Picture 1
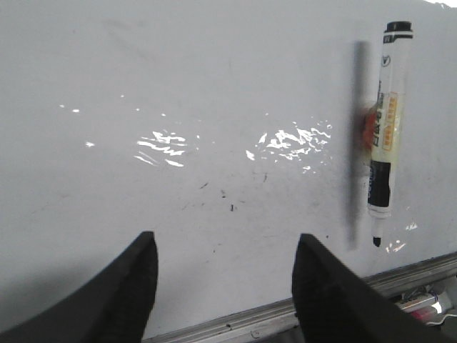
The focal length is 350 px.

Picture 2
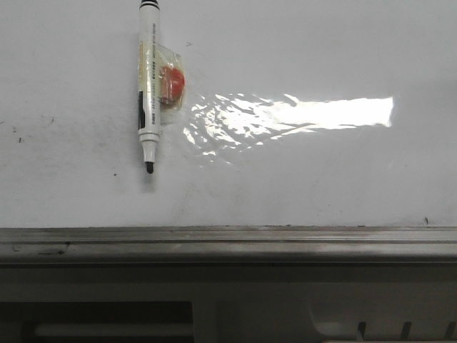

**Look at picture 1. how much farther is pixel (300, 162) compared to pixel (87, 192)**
2.1 inches, approximately.

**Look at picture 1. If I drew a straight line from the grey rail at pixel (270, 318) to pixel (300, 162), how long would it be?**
That's roughly 3.9 inches.

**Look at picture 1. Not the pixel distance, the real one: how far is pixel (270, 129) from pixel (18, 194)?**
They're about 4.9 inches apart.

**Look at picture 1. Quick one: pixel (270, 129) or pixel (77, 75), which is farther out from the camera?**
The more distant is pixel (270, 129).

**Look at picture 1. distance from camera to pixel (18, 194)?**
5.8 inches or so.

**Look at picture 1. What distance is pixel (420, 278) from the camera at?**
Maybe 11.3 inches.

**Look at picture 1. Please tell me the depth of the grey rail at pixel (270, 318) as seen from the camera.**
It's 8.6 inches away.

